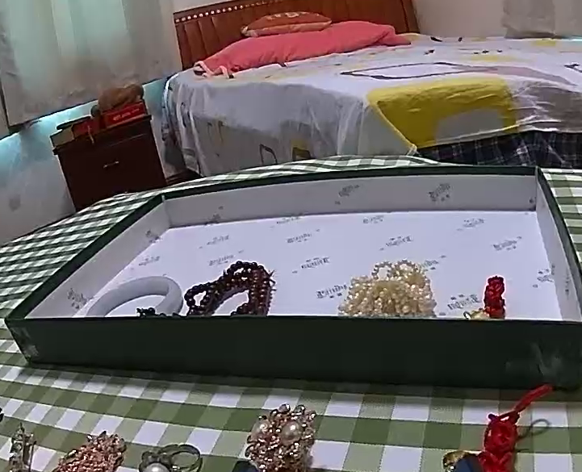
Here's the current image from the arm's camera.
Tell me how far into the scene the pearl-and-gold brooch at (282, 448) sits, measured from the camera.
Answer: roughly 6.6 in
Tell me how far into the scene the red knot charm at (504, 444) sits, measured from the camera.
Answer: roughly 5.7 in
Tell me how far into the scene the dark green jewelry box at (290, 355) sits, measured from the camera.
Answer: roughly 8.4 in
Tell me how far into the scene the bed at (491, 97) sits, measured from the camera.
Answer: roughly 24.3 in
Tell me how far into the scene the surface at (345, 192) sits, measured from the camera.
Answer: roughly 15.6 in
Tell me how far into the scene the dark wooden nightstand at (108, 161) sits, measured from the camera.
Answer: roughly 84.0 in
